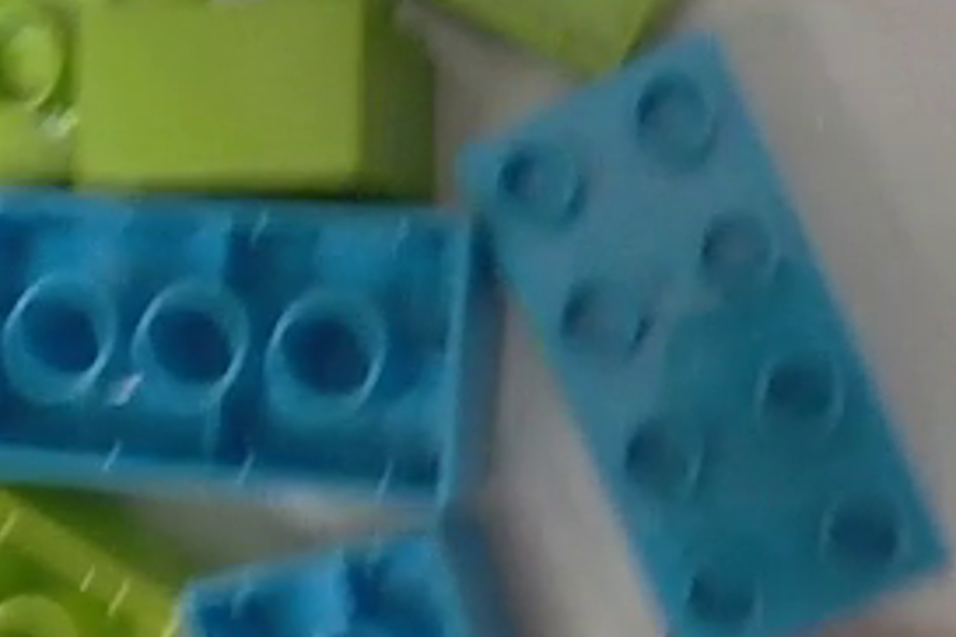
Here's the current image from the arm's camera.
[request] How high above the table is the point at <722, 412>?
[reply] 0.7 inches
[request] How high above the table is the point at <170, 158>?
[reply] 1.2 inches
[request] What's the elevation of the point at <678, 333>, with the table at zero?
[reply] 0.7 inches
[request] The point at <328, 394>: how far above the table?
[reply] 0.8 inches
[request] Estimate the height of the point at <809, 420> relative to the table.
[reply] 0.7 inches
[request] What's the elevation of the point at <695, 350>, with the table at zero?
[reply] 0.7 inches
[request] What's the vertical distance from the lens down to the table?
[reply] 6.6 inches
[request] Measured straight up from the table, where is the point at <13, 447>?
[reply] 0.8 inches
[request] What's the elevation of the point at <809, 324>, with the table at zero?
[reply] 0.7 inches
